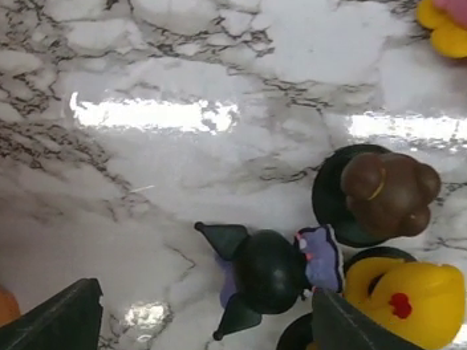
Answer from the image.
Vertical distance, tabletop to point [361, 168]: 57 mm
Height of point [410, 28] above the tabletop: 0 mm
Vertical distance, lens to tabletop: 241 mm
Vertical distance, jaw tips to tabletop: 96 mm
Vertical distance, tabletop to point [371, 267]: 21 mm
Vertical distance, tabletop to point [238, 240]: 23 mm
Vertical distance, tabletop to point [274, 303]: 29 mm
